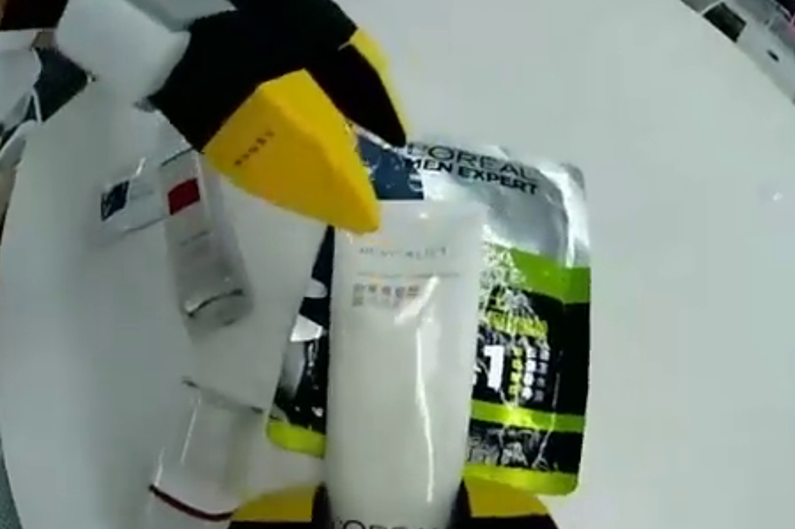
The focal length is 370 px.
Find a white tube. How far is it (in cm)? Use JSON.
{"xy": [406, 278], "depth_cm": 12.2}
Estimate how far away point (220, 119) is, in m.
0.064
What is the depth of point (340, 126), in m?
0.081
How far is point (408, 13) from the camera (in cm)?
23.3
